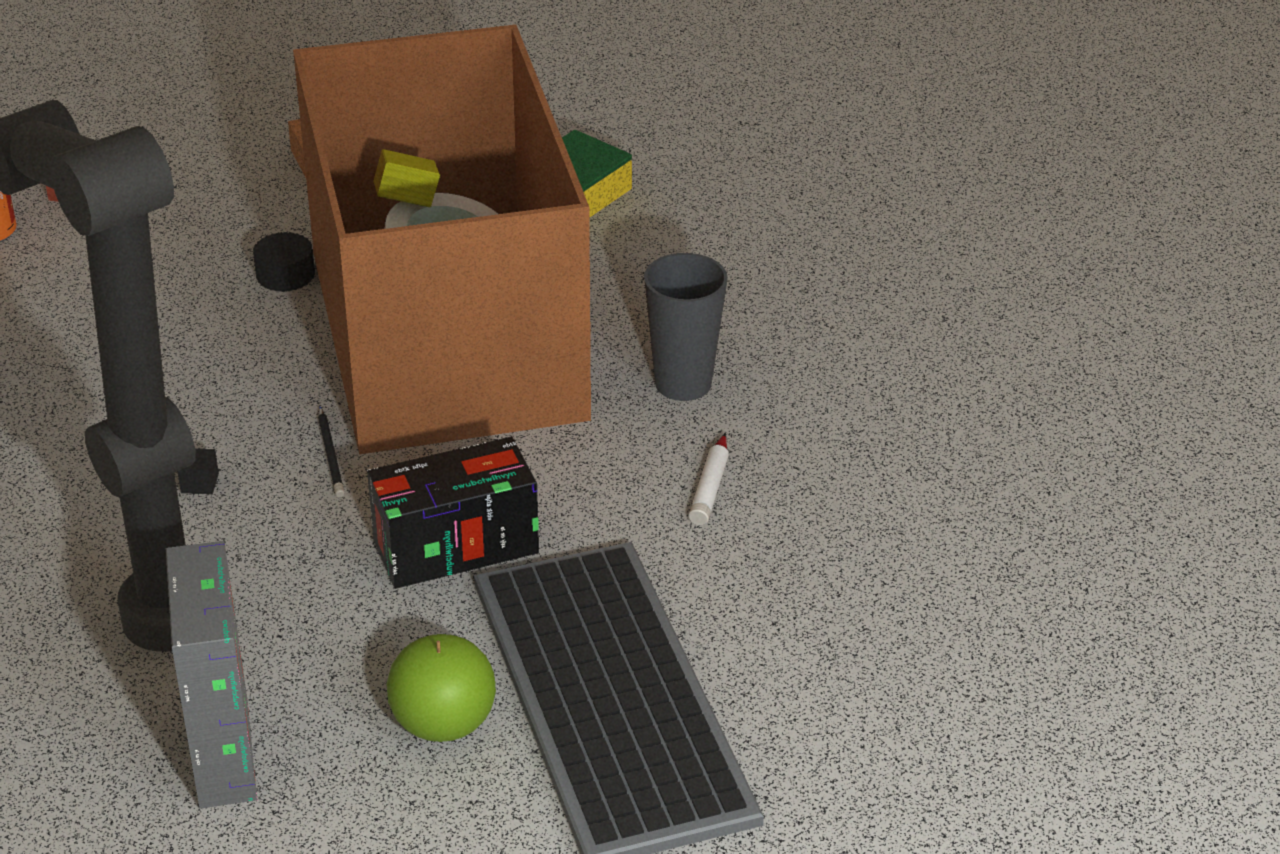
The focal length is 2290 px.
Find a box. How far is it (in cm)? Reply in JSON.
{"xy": [454, 511], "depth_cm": 177.3}
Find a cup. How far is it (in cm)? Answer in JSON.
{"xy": [684, 322], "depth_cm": 192.3}
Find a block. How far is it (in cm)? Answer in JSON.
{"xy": [406, 178], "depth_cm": 198.9}
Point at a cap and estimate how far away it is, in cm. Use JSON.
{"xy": [284, 261], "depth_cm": 209.4}
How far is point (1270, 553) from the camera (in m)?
1.841
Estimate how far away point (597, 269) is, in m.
2.139
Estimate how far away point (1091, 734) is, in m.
1.686
